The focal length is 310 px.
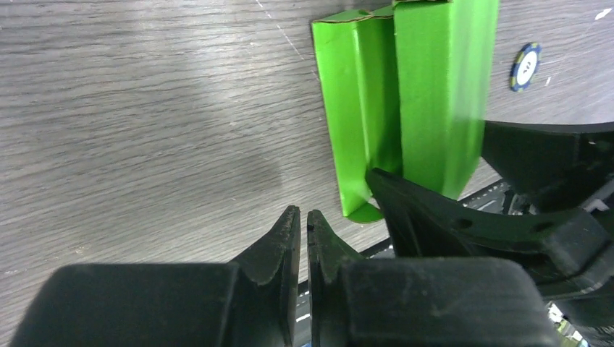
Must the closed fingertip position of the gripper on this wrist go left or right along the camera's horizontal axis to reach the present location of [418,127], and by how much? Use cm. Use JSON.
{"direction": "right", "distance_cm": 5.8}

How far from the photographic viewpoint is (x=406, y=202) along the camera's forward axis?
0.546 ft

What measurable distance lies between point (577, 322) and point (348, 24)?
16.8cm

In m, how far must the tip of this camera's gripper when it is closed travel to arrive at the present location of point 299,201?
0.04

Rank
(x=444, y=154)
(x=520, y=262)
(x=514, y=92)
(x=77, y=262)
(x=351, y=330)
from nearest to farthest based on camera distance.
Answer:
(x=351, y=330)
(x=520, y=262)
(x=77, y=262)
(x=444, y=154)
(x=514, y=92)

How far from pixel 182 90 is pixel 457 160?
145 millimetres

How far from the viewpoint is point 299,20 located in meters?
0.14

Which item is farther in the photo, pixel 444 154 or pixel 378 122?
pixel 378 122

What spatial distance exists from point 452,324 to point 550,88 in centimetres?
37.3

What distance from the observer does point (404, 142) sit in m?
0.16

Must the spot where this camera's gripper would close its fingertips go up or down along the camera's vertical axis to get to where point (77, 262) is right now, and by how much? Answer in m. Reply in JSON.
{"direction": "down", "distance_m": 0.019}

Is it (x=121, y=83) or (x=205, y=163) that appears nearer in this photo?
(x=121, y=83)

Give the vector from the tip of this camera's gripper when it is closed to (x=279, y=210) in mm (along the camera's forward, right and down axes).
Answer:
(30, -13, 2)

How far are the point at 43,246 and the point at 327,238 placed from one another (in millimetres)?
113

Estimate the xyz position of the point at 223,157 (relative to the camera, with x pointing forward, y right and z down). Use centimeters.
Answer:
(14.7, -3.9, -0.8)

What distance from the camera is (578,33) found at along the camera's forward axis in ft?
0.96

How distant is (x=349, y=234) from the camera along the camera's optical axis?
224mm

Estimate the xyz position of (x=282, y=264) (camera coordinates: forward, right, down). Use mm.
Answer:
(78, -6, 22)

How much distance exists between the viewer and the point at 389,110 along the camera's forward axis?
0.18 m

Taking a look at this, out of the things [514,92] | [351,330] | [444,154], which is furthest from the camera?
[514,92]

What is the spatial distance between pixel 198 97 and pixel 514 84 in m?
0.26

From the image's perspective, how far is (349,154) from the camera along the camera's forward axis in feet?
0.60

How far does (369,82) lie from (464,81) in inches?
1.79

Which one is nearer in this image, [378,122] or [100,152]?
[100,152]

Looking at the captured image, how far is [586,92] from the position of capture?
363mm

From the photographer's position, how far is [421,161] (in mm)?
166

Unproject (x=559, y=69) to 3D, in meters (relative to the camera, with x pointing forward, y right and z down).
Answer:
(0.301, 0.246, -0.104)
